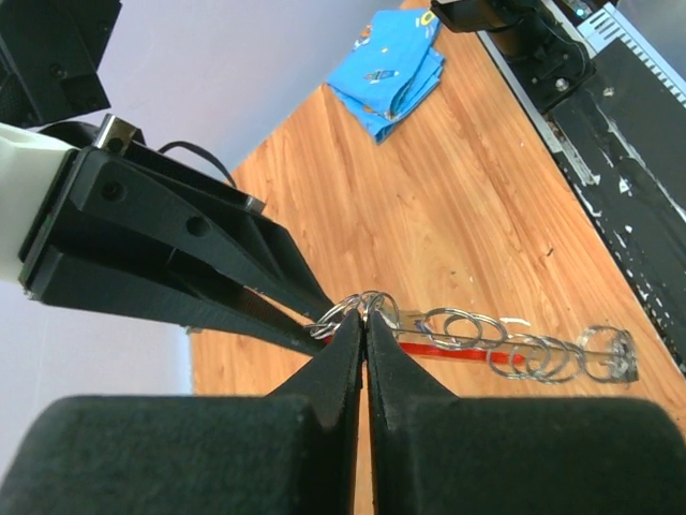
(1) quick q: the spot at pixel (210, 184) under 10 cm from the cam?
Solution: no
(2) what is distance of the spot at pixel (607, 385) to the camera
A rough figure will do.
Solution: about 39 cm
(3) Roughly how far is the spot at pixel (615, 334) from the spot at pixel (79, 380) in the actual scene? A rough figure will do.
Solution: about 76 cm
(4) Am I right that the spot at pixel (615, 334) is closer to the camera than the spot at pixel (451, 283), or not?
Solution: yes
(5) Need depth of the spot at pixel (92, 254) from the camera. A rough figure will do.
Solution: about 18 cm
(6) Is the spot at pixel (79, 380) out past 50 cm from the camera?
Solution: yes
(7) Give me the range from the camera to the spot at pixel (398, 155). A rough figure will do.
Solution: about 65 cm
